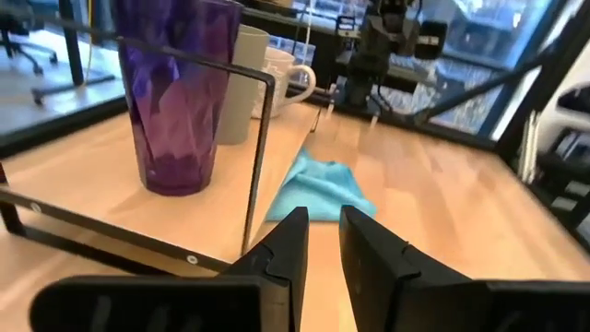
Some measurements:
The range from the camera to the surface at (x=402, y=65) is 101.4 cm.
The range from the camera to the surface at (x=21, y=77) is 250.4 cm.
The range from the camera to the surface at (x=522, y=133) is 64.3 cm.
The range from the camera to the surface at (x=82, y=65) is 271.3 cm.
